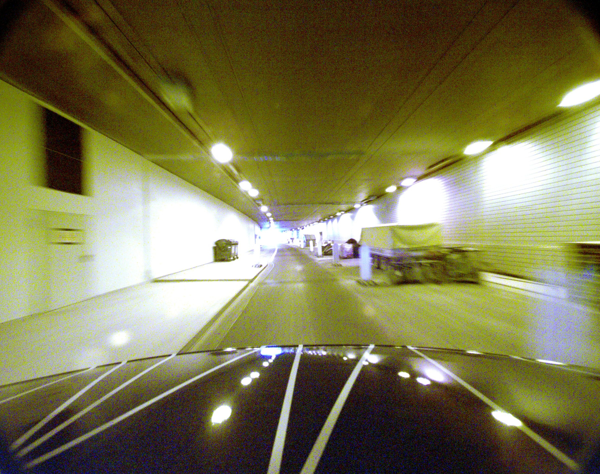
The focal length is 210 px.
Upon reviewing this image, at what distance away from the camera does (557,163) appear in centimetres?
529

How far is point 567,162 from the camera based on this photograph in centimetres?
509

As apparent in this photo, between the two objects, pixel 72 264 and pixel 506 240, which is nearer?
pixel 72 264

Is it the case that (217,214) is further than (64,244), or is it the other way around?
(217,214)

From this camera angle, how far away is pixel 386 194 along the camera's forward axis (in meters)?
14.7

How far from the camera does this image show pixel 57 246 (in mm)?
4498

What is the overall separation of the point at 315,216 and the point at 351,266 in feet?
60.4

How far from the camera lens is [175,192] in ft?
29.8

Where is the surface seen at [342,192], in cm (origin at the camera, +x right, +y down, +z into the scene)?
(260, -295, 1328)

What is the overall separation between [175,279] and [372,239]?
326 inches

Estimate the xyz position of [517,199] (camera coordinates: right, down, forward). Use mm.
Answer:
(6408, -1166, 6232)

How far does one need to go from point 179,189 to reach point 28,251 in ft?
19.7

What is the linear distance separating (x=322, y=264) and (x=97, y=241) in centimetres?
1001

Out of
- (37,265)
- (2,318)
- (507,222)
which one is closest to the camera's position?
(2,318)

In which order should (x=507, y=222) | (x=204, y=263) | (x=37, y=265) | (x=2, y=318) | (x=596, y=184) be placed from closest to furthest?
(x=2, y=318) → (x=37, y=265) → (x=596, y=184) → (x=507, y=222) → (x=204, y=263)

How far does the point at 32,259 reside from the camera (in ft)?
13.4

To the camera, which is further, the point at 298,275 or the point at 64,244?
the point at 298,275

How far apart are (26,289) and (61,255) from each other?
841 millimetres

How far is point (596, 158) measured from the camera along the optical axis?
4619 millimetres

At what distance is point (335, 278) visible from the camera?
8339 millimetres

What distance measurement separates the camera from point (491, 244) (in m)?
7.11

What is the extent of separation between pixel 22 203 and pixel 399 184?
13.4m

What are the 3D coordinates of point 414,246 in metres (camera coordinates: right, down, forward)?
(4.11, 0.25, 7.62)
